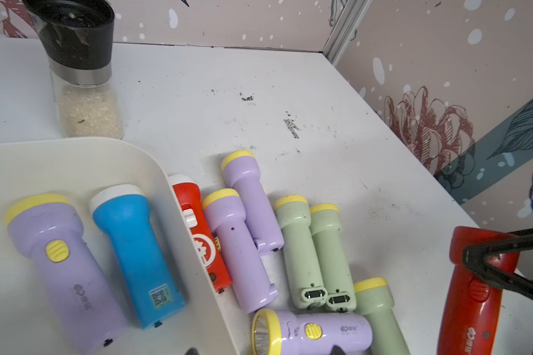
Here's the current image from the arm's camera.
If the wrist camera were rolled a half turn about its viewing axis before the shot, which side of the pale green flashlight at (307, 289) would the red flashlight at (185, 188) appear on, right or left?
right

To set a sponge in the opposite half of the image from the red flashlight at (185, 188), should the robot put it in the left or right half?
right

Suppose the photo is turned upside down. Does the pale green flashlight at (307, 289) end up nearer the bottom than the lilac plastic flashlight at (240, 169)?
no

